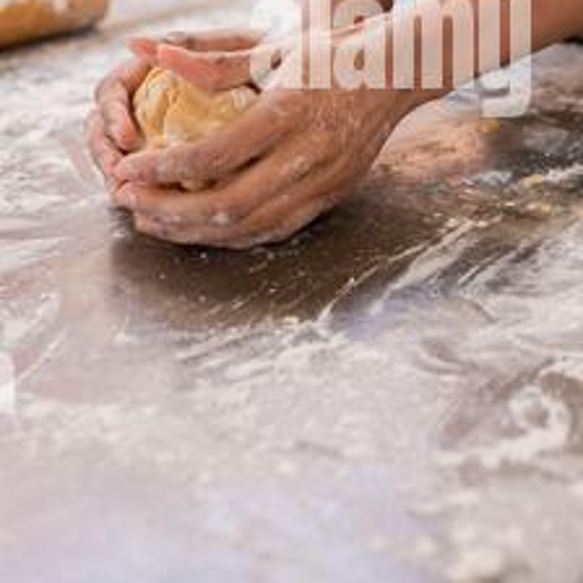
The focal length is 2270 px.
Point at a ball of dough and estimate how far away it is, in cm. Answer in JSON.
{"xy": [186, 110], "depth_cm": 141.8}
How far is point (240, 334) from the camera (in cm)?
125.3
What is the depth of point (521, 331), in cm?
122.9
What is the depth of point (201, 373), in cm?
121.5
